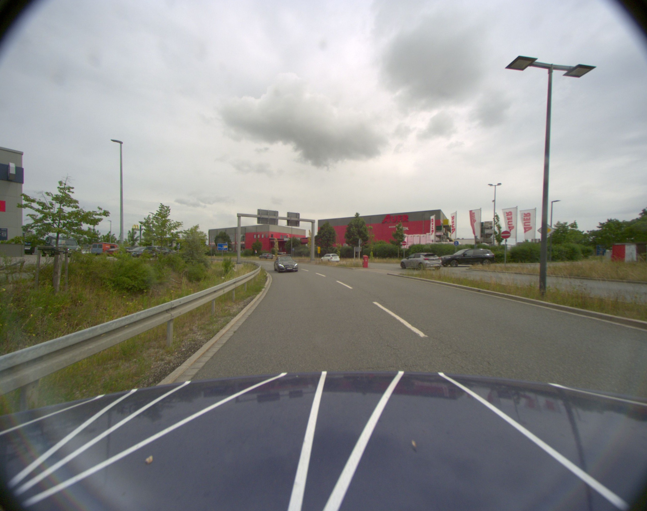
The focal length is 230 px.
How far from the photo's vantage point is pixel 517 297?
754 centimetres

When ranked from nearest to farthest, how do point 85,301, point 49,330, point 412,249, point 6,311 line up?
point 6,311, point 49,330, point 85,301, point 412,249

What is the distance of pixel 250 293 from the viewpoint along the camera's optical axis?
987 cm

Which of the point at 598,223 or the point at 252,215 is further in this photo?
the point at 598,223

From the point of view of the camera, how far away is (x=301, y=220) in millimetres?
34036

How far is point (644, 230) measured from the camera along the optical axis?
37.7m

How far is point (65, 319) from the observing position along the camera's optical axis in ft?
26.7

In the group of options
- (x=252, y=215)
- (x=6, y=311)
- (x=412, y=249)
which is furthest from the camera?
(x=412, y=249)

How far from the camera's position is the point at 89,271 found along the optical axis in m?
11.0

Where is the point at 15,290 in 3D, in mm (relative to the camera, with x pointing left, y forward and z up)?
(10500, 7719, -1099)

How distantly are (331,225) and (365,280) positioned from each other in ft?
155

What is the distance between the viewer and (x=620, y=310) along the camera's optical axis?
521cm

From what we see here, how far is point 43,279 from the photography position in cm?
944

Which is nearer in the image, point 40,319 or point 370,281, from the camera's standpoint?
point 40,319

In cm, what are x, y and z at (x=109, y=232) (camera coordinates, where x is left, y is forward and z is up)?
(5660, 5986, 677)

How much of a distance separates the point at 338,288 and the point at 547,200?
7.82m

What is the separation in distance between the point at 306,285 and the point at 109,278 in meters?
10.2

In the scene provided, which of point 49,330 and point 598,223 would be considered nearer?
point 49,330

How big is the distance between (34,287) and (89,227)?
115 inches

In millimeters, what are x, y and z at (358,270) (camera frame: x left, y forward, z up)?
(-3007, 20501, -1098)

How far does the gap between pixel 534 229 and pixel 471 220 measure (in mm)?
7658

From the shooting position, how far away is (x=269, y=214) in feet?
107

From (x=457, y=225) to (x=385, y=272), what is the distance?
21.4m
